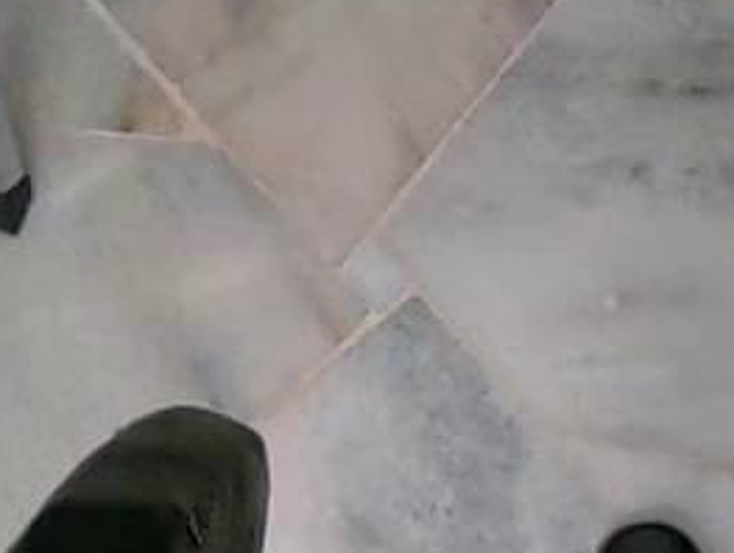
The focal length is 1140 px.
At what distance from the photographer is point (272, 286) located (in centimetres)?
67.6

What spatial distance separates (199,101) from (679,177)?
28.7cm

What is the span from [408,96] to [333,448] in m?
0.211

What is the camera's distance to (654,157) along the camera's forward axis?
2.131 ft

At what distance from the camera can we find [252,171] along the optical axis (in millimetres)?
690

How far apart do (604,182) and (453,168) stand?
88 mm

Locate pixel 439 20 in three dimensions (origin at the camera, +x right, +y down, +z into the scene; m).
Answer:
(0.044, -0.149, 0.685)

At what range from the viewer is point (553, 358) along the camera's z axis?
2.098 ft

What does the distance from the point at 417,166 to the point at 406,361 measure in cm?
11.5

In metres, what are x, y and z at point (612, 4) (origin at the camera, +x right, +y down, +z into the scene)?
(0.145, -0.158, 0.669)

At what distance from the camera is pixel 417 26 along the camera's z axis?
68.7cm

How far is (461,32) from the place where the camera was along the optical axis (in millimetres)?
681

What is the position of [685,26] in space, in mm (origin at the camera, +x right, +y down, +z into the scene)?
(186, -145, 659)

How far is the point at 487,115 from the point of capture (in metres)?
0.670

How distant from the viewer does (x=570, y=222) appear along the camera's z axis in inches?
25.65

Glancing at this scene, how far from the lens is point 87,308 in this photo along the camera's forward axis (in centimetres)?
69.4
